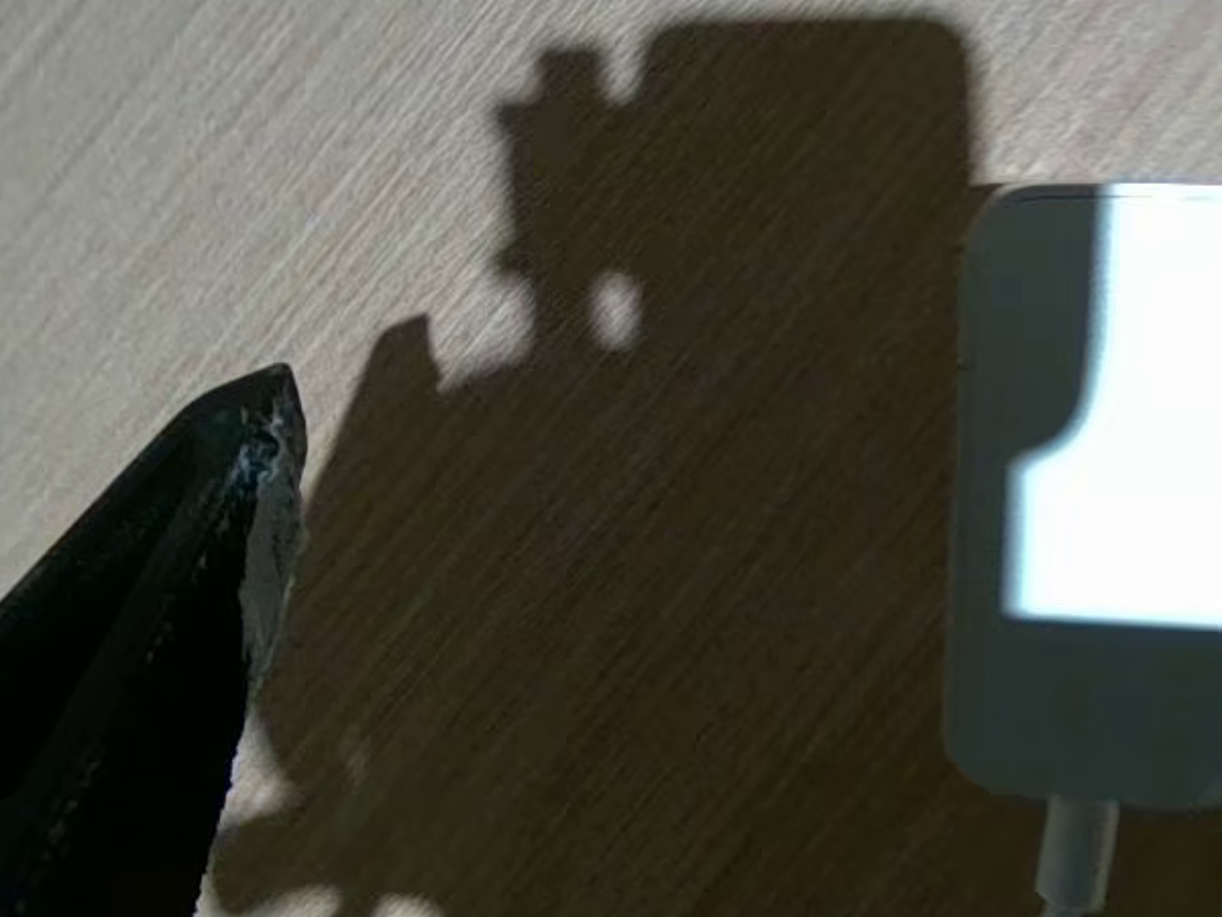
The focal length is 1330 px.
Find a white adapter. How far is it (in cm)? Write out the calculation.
Location: (1135, 282)
Endpoints: (1088, 800), (1146, 183)
Size in the image = sqrt((1146 - 1088)^2 + (800 - 183)^2) = 620 px
Actual size ≈ 5.4 cm
Distance = focal length * actual size / size in the image = 1330 * 5.4 / 620 = 11.6 cm
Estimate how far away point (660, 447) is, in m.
0.174
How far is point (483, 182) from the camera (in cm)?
18.6
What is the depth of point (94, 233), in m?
0.197
